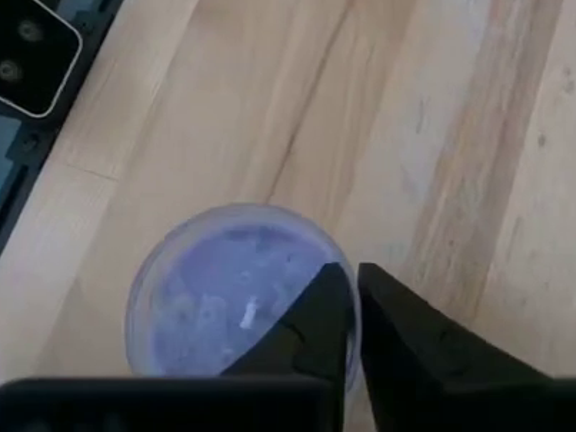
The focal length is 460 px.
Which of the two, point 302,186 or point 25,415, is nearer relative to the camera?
point 25,415

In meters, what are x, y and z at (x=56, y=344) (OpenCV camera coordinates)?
(-0.081, 0.045, 0.166)

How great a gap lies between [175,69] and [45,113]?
0.055 metres

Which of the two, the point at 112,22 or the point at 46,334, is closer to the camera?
the point at 46,334

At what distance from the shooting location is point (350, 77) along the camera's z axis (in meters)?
0.150

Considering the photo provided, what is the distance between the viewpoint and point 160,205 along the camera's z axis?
0.165 meters

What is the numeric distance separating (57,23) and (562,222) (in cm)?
19.2

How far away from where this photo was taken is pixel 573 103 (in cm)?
12.3

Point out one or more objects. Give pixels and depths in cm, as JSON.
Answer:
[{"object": "purple candle", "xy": [233, 286], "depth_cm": 11.9}]

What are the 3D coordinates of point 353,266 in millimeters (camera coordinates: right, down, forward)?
(19, 15, 134)

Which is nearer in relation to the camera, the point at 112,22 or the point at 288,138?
the point at 288,138

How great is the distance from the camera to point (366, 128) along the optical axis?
144 mm

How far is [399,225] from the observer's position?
0.436 feet

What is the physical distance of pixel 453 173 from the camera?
13.1 cm

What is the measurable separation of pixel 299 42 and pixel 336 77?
2.1 cm

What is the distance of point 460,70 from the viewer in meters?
0.137

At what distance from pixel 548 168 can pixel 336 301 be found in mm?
78

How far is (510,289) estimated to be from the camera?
11.8 centimetres
